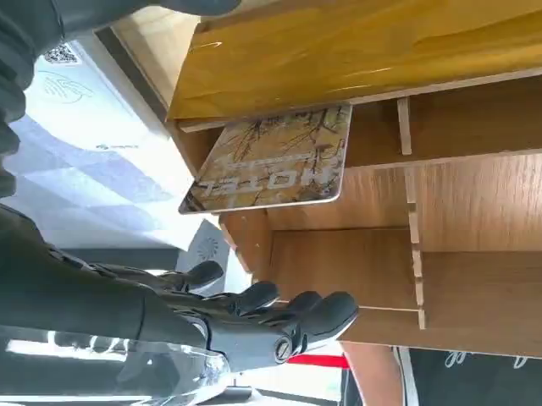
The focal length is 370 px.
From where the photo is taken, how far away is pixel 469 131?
14.6 cm

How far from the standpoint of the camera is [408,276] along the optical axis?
22.3 centimetres

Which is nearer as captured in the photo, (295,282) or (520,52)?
(520,52)

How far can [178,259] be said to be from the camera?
131.95 inches

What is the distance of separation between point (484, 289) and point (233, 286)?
1.225 metres

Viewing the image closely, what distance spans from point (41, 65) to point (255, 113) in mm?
134

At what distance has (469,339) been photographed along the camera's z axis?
21.7 centimetres

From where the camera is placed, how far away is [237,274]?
140.8 centimetres

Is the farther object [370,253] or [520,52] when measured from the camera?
[370,253]

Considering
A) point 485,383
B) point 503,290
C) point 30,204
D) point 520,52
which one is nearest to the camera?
point 520,52

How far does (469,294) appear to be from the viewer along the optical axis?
0.228 metres

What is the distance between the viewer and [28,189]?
96.63 inches

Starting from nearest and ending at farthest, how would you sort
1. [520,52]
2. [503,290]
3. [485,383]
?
[520,52]
[503,290]
[485,383]

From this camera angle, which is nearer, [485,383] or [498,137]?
[498,137]

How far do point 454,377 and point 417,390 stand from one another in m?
0.081

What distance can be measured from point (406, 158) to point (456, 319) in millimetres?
130

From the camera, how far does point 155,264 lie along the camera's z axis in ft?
11.128

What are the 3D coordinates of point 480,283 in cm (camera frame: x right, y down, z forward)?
(13.0, 5.0, 22.8)

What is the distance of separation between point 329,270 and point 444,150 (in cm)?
12.1

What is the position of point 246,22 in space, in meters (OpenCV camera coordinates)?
(-0.012, -0.089, 0.179)

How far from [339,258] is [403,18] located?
0.150 metres

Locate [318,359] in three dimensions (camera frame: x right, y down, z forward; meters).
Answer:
(0.195, 0.655, 1.522)

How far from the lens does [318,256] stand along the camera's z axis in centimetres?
25.0
